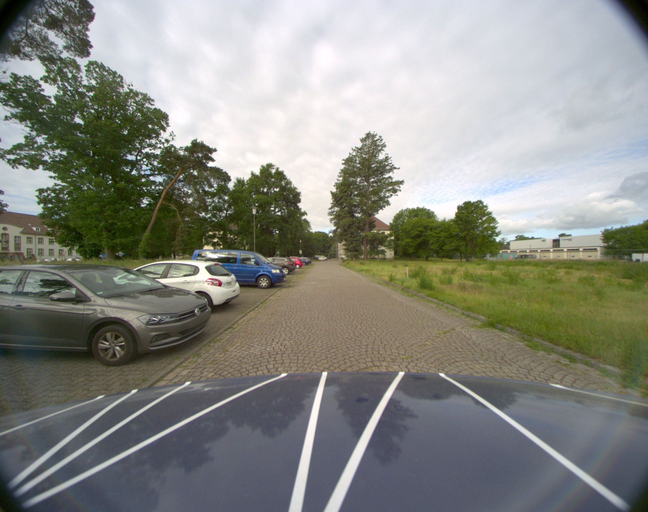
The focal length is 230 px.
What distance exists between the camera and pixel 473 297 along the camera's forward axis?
8353 mm

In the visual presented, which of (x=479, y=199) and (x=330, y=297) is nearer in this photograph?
(x=330, y=297)

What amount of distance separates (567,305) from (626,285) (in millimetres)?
7032

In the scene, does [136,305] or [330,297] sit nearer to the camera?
[136,305]

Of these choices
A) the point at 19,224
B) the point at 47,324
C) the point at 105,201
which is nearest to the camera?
the point at 47,324

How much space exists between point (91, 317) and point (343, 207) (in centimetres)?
5365

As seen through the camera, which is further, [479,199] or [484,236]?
[479,199]

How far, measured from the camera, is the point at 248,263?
505 inches

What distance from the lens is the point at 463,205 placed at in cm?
4214

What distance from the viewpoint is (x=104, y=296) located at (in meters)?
4.73

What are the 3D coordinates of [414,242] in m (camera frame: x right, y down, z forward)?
(22.13, -4.06, 56.71)

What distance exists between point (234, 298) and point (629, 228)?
434 feet

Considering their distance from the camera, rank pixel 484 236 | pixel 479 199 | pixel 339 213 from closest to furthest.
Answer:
pixel 484 236 < pixel 479 199 < pixel 339 213

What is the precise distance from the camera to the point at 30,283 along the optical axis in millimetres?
3501

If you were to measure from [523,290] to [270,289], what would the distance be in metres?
12.2

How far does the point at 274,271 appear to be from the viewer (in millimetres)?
11573

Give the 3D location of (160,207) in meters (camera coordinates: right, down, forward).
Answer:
(-24.11, -7.45, 33.23)

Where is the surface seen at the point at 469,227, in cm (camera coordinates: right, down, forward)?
(2639, -558, 4161)

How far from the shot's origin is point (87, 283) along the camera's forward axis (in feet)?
12.8

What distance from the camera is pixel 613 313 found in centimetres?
655

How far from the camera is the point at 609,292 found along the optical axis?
29.0 ft

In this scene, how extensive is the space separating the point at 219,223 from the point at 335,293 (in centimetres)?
3922

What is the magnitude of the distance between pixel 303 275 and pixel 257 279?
371 inches
